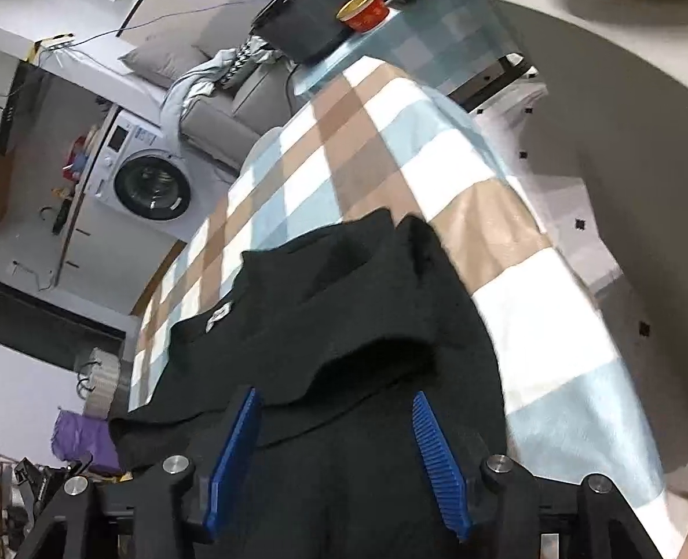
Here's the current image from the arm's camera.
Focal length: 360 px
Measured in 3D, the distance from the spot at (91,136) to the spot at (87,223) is 73 cm.
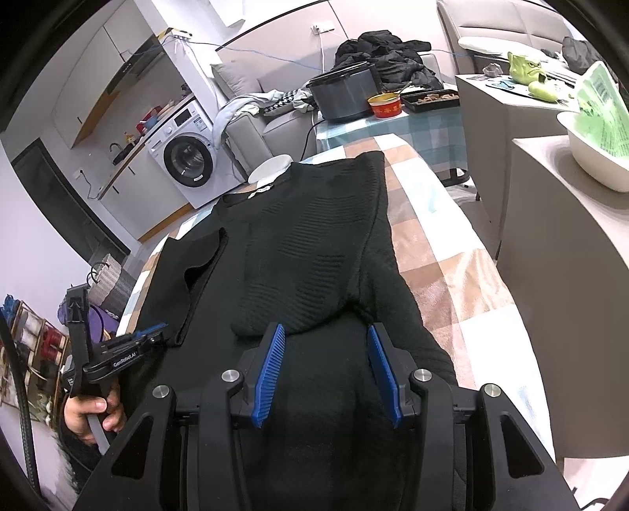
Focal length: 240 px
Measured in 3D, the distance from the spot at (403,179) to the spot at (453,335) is 24 cm.
